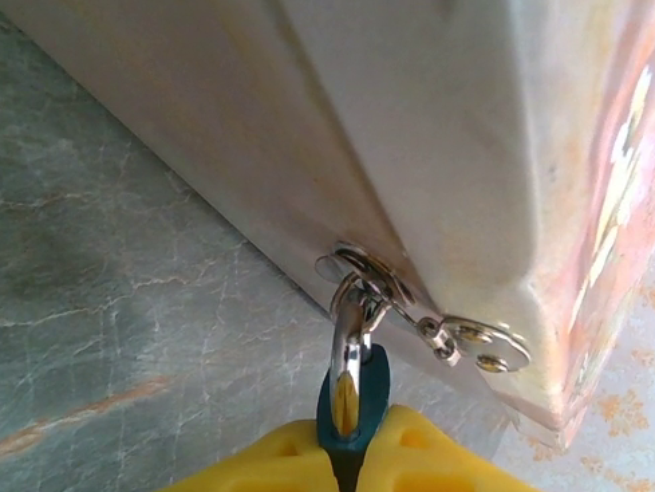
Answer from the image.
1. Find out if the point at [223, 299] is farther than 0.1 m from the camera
yes
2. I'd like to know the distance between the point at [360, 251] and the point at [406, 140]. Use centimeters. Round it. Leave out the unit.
3
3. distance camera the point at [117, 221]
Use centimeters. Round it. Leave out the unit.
12
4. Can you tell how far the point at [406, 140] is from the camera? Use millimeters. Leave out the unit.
58
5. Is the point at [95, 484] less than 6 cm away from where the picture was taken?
no
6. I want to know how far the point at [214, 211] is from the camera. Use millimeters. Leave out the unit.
138
